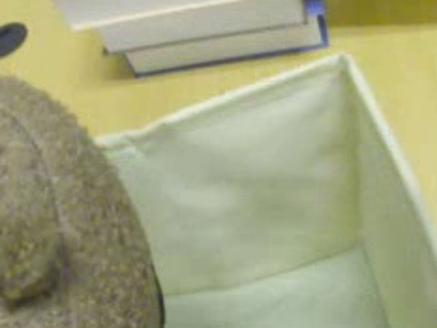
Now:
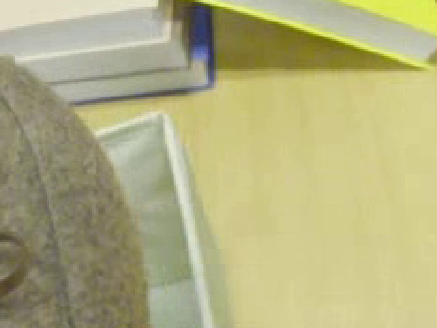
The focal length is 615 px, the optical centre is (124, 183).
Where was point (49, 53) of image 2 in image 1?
[152, 10]
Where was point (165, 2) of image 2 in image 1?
out of view
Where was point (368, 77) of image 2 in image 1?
out of view
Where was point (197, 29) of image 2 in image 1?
out of view
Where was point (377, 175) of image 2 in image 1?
out of view
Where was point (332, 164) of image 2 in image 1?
out of view
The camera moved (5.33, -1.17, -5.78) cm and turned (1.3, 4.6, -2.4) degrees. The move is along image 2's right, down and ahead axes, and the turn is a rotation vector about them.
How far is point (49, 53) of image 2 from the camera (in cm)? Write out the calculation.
In image 1: (152, 10)
Lens distortion: too large to triangulate
Estimated depth: about 49.4 cm
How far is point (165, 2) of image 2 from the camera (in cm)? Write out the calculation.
In image 1: out of view, so can't triangulate
Estimated depth: about 46.8 cm
